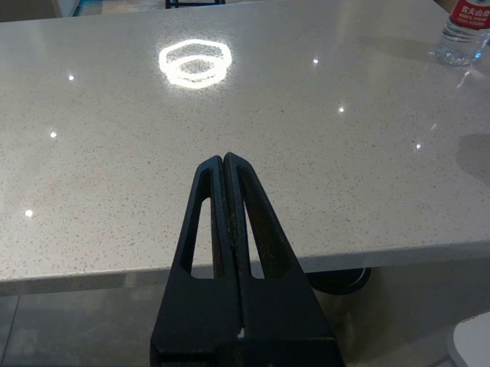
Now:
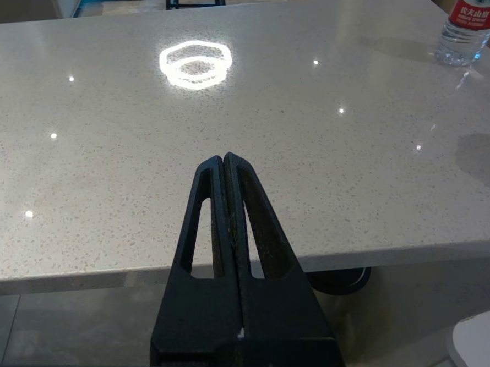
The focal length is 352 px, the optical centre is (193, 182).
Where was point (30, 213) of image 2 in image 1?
[29, 214]
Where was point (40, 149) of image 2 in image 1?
[39, 149]
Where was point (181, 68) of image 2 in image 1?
[181, 67]
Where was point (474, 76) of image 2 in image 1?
[475, 75]
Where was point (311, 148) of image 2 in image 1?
[312, 148]
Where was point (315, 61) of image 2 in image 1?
[315, 60]
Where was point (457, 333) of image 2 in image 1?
[458, 334]
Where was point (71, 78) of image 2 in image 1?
[71, 77]
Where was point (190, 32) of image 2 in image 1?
[189, 31]
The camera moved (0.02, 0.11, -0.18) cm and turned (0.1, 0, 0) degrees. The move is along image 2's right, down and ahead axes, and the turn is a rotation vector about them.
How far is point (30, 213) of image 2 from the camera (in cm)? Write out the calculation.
Same point in image 1: (29, 214)
Lens distortion: small
With the camera's turn undone = (29, 214) rotated by (-0.1, 0, 0) degrees = (29, 215)
Shift in y = 215 - 213 = 2 px, too small to triangulate
Depth ≈ 39.5 cm
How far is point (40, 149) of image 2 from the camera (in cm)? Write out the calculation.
Same point in image 1: (39, 149)
Lens distortion: small
With the camera's turn undone = (39, 149) rotated by (-0.1, 0, 0) degrees = (39, 150)
Shift in x = 39 - 40 = -1 px, too small to triangulate
Depth ≈ 46.3 cm
